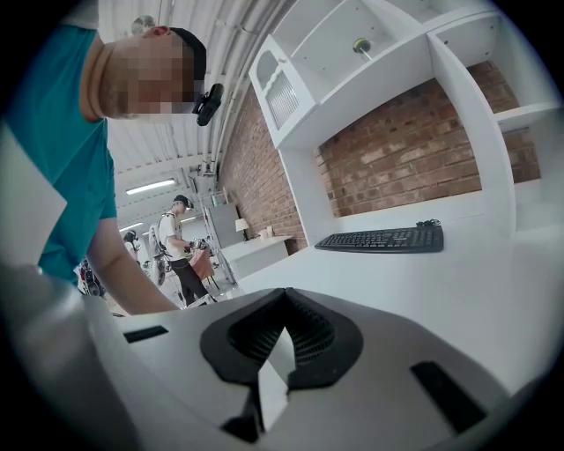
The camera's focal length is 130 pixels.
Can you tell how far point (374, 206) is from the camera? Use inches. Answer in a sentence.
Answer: The depth is 23.7 inches.
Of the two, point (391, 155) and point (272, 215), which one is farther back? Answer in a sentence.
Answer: Point (272, 215) is the farther one.
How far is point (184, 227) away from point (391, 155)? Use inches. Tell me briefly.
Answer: ~217.8 inches
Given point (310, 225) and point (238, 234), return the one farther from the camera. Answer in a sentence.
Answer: Point (238, 234) lies farther out.
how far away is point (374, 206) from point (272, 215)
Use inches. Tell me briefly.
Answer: About 42.1 inches apart.
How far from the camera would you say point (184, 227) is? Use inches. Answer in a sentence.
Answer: The camera is 163.4 inches from point (184, 227).
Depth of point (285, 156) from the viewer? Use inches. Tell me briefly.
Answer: Close to 24.2 inches.
